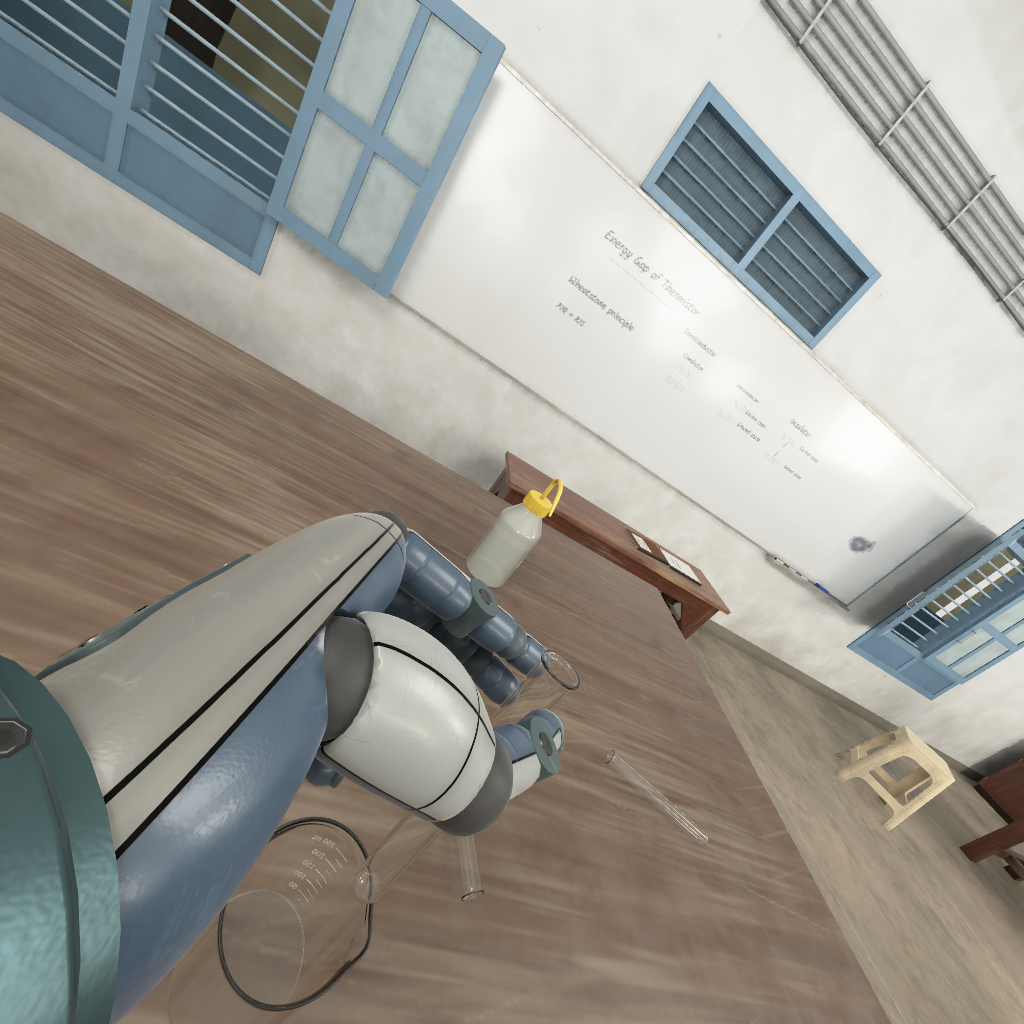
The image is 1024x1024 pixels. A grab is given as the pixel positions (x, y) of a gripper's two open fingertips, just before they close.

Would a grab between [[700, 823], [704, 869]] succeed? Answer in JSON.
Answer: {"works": false, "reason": "slips"}

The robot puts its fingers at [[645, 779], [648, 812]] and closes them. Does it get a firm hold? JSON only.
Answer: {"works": true}

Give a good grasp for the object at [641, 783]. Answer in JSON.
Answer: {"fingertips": [[652, 820], [660, 788]]}

